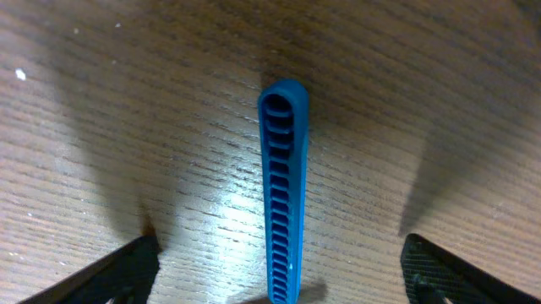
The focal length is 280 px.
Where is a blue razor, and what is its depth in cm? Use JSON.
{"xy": [282, 102], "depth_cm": 6.8}
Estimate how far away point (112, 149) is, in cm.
7.7
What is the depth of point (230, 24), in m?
0.063
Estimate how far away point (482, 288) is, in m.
0.061
